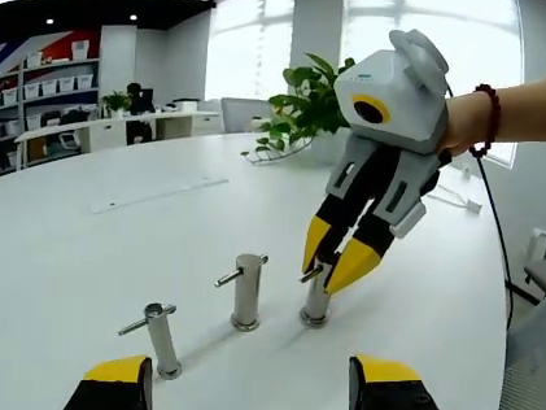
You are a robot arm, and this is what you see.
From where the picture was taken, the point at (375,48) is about 223 centimetres away.
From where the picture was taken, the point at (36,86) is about 319 centimetres away.
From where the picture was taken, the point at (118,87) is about 448 centimetres away.
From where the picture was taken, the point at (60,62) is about 338 centimetres away.
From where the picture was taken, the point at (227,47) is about 380 centimetres away.
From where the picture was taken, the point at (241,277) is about 19 centimetres away.
